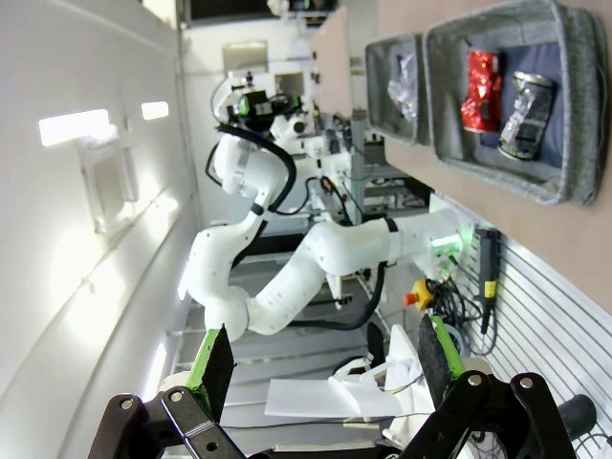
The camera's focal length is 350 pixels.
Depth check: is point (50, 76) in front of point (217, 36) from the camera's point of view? Yes
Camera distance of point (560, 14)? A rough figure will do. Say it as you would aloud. Eight inches
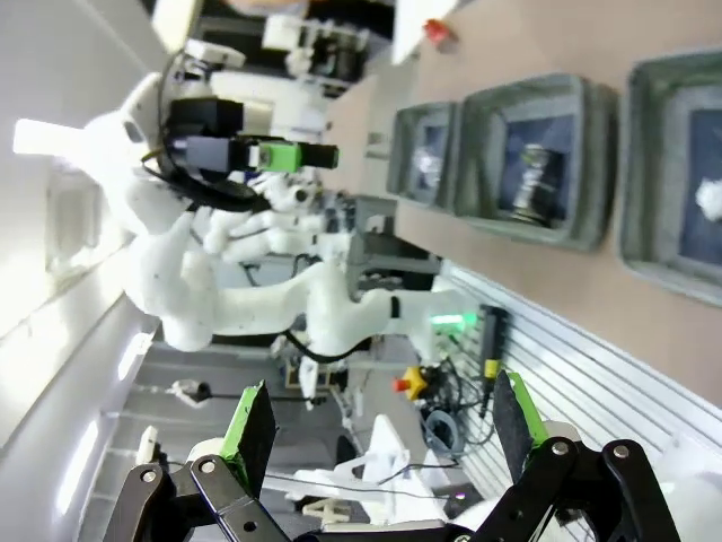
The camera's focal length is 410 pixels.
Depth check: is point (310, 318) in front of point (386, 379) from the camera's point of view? Yes
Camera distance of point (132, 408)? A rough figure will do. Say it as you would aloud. One hundred forty-three inches
